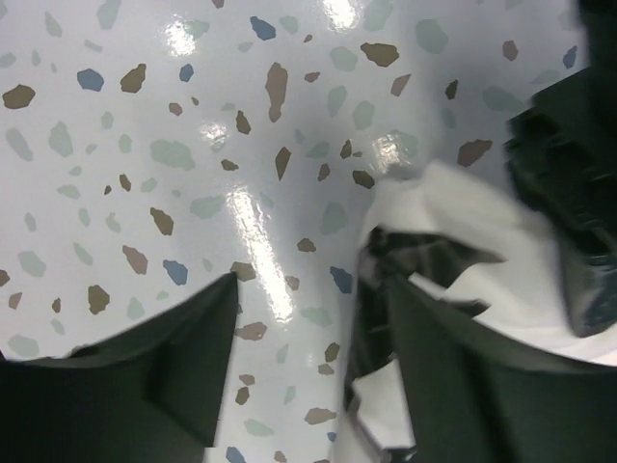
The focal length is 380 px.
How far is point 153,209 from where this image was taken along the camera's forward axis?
22.8 centimetres

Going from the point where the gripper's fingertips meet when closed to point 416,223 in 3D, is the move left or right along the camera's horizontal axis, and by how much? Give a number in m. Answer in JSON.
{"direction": "right", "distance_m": 0.050}

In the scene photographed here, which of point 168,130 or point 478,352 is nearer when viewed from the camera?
point 478,352

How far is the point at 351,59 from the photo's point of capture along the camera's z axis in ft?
0.674

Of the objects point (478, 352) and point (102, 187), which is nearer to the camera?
point (478, 352)

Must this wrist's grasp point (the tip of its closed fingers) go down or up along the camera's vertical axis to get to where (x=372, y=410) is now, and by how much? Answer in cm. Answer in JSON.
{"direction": "down", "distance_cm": 7.6}

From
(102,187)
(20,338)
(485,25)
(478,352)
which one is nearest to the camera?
(478,352)

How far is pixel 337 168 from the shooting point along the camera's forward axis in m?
0.217

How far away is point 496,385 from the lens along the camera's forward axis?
62 millimetres

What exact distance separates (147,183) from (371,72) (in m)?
0.145

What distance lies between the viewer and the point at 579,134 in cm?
12.0

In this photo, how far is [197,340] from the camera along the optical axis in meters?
0.098

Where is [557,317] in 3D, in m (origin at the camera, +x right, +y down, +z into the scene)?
(0.111, 0.037, 0.172)

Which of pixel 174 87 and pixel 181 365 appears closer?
pixel 181 365

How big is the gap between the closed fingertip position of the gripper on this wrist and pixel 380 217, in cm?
6.1

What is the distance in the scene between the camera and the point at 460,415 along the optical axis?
0.077m

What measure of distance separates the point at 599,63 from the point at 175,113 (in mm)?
196

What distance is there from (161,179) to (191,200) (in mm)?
21

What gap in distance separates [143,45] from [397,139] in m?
0.152

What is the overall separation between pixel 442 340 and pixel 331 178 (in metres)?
0.145

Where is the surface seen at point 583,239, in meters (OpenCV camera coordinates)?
(0.081, 0.001, 0.114)

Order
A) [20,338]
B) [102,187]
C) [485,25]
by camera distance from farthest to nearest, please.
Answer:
[20,338]
[102,187]
[485,25]

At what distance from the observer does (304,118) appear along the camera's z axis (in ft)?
0.698

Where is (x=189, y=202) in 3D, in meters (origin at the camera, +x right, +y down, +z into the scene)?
(-0.075, -0.021, 0.226)

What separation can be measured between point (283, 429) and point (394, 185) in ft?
0.574

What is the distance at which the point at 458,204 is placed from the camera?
178 mm

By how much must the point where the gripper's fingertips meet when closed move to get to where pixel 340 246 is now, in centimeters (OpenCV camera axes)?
(1.6, -1.3, 7.6)
